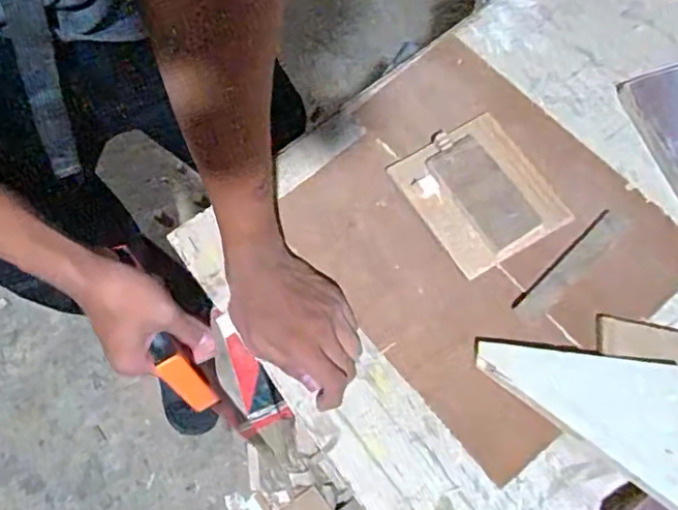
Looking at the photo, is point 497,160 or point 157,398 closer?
point 497,160

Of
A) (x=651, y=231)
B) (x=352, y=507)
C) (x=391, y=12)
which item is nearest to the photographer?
(x=651, y=231)

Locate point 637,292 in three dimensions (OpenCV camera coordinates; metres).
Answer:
(0.251, 0.031, 0.549)

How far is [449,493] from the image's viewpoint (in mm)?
516

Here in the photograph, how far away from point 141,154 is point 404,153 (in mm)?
925

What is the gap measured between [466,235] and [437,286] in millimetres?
53

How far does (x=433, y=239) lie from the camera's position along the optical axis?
1.854 ft

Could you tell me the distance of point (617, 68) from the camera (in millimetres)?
631

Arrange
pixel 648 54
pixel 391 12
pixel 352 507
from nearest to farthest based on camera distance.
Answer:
pixel 648 54 < pixel 352 507 < pixel 391 12

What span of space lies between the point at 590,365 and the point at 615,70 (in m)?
0.302

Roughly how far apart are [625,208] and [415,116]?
20.7 cm

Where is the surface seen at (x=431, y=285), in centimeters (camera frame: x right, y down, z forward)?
(8.1, 2.7, 55.7)

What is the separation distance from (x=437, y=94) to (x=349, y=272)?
20.5 cm

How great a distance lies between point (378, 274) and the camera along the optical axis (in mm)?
563

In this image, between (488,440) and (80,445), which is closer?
(488,440)

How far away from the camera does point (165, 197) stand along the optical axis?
135.0 centimetres

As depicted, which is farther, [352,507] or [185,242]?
[352,507]

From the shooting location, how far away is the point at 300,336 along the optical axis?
0.501 meters

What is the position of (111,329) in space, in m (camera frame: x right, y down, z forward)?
(-0.180, 0.059, 0.465)

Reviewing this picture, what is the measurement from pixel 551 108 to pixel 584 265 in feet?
0.558

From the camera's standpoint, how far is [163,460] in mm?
1173

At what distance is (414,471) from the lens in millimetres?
521

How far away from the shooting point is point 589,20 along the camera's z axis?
0.660 m
